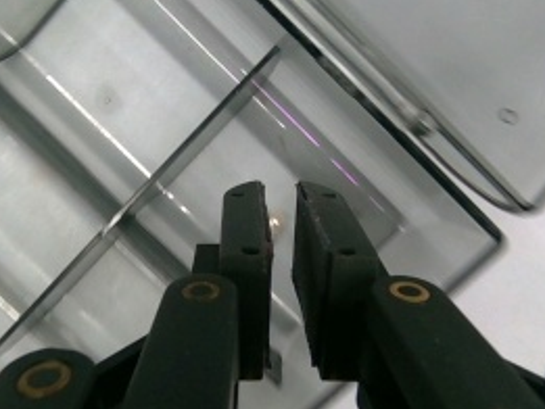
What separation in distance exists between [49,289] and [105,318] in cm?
1.9

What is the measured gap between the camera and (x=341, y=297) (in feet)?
0.24

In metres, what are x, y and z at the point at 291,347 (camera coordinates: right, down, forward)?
(0.006, 0.044, 0.140)

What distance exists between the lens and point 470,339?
0.194ft

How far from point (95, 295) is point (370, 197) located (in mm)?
88

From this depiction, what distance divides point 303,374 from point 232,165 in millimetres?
68

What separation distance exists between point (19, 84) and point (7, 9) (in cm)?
2.0

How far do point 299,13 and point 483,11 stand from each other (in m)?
0.05

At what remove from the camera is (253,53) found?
12.7 cm

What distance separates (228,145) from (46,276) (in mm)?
70

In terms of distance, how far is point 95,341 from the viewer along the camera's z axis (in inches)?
5.47

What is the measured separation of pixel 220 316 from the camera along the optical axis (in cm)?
6.2

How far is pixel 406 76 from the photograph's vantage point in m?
0.13

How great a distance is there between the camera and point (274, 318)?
0.14m

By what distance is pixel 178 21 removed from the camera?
0.13m

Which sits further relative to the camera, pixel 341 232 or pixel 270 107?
pixel 270 107

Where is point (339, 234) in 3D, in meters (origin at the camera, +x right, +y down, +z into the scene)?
(0.011, 0.005, 0.078)

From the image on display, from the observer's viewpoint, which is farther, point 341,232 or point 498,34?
point 498,34

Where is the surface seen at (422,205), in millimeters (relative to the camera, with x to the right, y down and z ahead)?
(43, 0, 134)

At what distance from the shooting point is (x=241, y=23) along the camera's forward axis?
12.6cm
